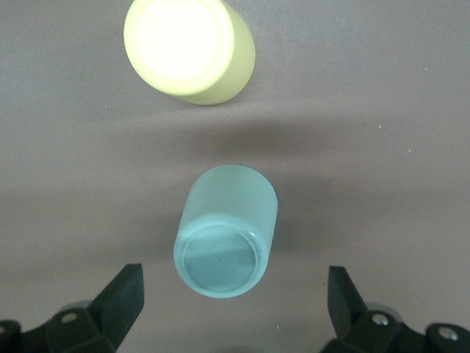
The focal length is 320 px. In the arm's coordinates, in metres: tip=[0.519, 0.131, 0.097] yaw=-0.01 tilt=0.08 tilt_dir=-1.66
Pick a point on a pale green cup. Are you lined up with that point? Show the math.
Pale green cup: at (226, 232)
Going straight down, the gripper lands at: (241, 255)
Error right in the image ≈ -0.008 m
Error up in the image ≈ 0.015 m
Image right, in the arm's axes = (cos(yaw), sin(yaw)) = (cos(-0.01), sin(-0.01)) = (1.000, -0.010)
Image up, in the arm's axes = (-sin(yaw), cos(yaw)) = (0.010, 1.000)
Move = error right × image right + error up × image up = -0.008 × (1.000, -0.010) + 0.015 × (0.010, 1.000) = (-0.008, 0.015) m
Target = tip + move = (0.519, 0.131) + (-0.008, 0.015) = (0.511, 0.146) m
Distance to move = √((-0.008)² + 0.015²) = 0.017 m
Lined up (within 0.02 m)? 0.017 < 0.02, so yes
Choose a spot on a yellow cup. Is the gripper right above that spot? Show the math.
Yellow cup: at (189, 40)
Going straight down, the gripper lands at: (241, 255)
Error right in the image ≈ -0.023 m
Error up in the image ≈ 0.119 m
Image right, in the arm's axes = (cos(yaw), sin(yaw)) = (cos(-0.01), sin(-0.01)) = (1.000, -0.010)
Image up, in the arm's axes = (-sin(yaw), cos(yaw)) = (0.010, 1.000)
Move = error right × image right + error up × image up = -0.023 × (1.000, -0.010) + 0.119 × (0.010, 1.000) = (-0.022, 0.119) m
Target = tip + move = (0.519, 0.131) + (-0.022, 0.119) = (0.497, 0.250) m
Distance to move = √((-0.022)² + 0.119²) = 0.121 m
Lined up (within 0.02 m)? 0.121 ≥ 0.02, so no
